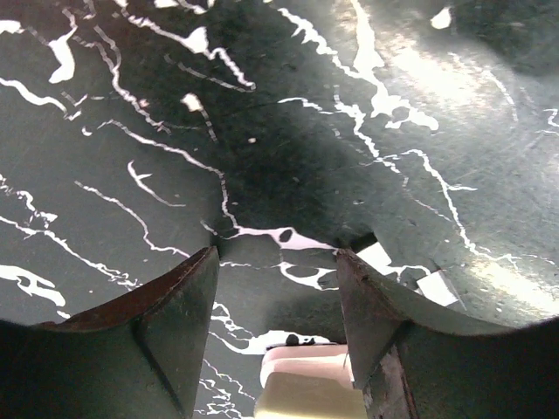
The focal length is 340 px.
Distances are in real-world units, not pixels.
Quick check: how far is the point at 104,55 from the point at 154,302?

9.2 cm

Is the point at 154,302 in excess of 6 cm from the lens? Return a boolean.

true

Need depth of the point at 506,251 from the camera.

14.9 cm

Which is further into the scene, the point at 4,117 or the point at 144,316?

the point at 4,117

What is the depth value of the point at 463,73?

11.9 cm

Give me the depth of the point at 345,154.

13.3 cm

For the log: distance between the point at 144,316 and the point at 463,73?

12.7 cm

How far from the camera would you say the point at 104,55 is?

12.0 cm

